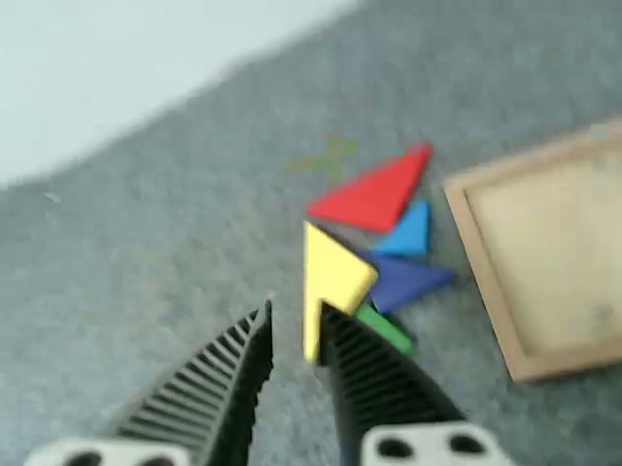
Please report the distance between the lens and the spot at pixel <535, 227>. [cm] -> Close to 23.8 cm.
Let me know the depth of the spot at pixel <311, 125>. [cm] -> The camera is 34.6 cm from the spot at pixel <311, 125>.
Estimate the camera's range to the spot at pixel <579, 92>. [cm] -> The camera is 26.1 cm from the spot at pixel <579, 92>.
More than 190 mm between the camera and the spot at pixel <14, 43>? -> Yes.
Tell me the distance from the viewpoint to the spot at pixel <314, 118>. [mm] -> Looks like 348 mm.
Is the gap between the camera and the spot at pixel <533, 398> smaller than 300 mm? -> Yes.
